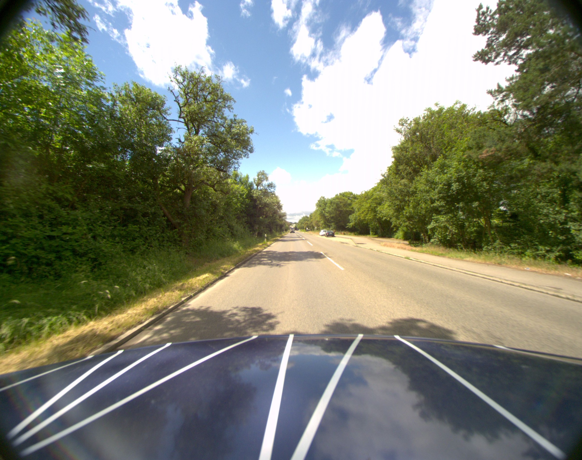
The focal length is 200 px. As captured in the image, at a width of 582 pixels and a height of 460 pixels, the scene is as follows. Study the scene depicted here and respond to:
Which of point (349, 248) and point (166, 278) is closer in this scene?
point (166, 278)

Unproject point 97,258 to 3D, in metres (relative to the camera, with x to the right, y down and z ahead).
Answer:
(-5.80, 0.78, 6.09)

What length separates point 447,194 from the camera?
35.3ft

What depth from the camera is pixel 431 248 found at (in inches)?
520

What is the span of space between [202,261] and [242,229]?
1373 centimetres

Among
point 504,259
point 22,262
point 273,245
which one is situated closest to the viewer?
point 22,262

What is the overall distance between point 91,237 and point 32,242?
1.58 m

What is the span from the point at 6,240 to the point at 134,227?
4480 mm

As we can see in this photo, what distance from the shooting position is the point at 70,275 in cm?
542

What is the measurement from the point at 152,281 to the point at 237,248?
31.0ft

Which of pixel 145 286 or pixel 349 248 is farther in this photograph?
pixel 349 248

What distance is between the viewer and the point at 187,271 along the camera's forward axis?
346 inches

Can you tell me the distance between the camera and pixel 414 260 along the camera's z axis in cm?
1054

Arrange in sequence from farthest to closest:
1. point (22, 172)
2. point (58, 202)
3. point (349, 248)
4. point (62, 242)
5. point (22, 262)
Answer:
point (349, 248), point (58, 202), point (22, 172), point (62, 242), point (22, 262)

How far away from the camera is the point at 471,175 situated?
9341 mm

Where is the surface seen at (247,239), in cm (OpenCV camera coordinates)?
(-462, 78, 2091)

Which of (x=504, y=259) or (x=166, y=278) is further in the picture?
(x=504, y=259)

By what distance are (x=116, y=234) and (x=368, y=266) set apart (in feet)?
37.1

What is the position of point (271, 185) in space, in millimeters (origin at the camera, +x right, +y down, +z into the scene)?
(-3115, -7133, 31338)

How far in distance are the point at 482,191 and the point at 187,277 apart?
13970mm

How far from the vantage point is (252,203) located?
28357mm

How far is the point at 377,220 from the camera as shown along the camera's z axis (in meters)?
43.1

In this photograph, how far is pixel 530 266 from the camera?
298 inches
